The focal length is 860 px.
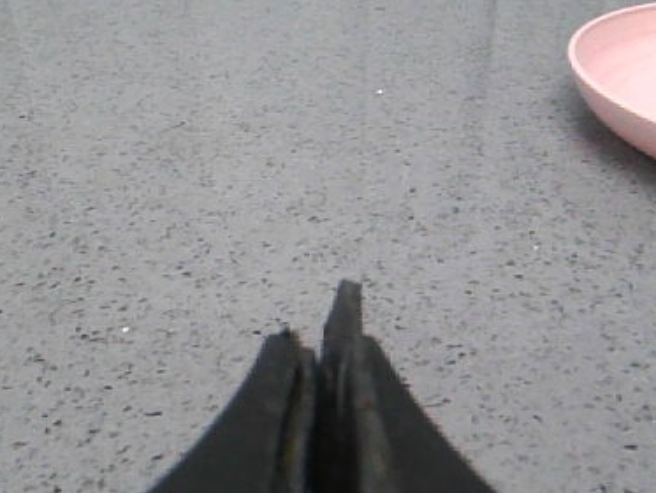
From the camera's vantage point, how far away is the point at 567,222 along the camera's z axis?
0.288 meters

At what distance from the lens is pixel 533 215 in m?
0.293

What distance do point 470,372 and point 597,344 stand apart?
0.037 metres

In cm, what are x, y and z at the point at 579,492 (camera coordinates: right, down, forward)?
(5.4, 5.3, 19.1)

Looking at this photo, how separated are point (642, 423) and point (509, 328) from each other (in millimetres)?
45

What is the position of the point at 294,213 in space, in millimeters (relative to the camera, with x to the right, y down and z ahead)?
(-11, -11, 296)

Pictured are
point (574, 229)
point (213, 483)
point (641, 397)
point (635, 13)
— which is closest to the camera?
point (213, 483)

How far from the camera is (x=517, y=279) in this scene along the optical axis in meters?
0.261

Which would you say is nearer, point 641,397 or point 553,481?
point 553,481

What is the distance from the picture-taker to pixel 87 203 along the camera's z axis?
0.302 metres

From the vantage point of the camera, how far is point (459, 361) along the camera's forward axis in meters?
0.229

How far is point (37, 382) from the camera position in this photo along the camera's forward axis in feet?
0.728

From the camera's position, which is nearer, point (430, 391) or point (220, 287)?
point (430, 391)

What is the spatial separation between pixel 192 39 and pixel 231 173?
0.164 m

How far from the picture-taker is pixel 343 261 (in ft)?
0.885

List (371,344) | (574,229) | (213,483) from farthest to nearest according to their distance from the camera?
1. (574,229)
2. (371,344)
3. (213,483)

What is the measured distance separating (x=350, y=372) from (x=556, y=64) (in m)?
0.350

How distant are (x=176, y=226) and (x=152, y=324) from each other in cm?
5.5

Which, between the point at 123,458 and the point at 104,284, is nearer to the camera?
the point at 123,458

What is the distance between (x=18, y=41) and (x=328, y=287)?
0.935ft

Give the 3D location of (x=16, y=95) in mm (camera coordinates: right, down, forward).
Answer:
(-141, -68, 390)

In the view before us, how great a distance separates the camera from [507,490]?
0.628ft

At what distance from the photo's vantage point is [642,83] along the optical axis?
0.378 meters
